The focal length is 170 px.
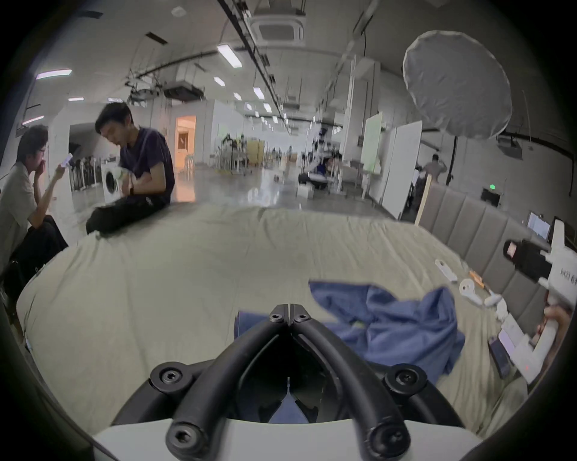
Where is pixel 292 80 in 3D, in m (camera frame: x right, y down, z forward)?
(0.151, -6.225, 5.235)

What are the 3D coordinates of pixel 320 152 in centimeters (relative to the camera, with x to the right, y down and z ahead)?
(72.7, -181.0, 363.7)

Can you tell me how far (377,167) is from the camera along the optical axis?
10.698ft

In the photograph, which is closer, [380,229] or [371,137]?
[380,229]

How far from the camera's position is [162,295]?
1.046 feet

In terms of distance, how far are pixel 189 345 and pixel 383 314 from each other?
41.9cm

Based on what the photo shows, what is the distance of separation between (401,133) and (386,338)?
11.555 ft

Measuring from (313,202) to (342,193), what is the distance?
1270 mm

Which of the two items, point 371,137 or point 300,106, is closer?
point 371,137

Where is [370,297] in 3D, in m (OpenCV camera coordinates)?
(0.219, 0.177, 0.400)

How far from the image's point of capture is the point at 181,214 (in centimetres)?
75.7

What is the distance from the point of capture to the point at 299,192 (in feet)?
10.790

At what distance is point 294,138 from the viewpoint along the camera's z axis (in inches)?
248.86

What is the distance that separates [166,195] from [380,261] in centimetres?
111.4

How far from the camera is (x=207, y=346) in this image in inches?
9.54

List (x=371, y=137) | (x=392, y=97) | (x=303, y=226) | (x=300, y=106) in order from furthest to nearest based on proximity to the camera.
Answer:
(x=300, y=106), (x=392, y=97), (x=371, y=137), (x=303, y=226)

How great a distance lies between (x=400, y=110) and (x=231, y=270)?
785.5cm

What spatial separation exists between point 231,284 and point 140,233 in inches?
20.10

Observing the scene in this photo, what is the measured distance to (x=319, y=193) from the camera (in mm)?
3778

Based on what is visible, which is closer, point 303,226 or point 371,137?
point 303,226

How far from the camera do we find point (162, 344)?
21.3 centimetres

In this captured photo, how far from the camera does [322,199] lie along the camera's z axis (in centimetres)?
325.5

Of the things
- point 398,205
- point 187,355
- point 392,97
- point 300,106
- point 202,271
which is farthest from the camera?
point 300,106
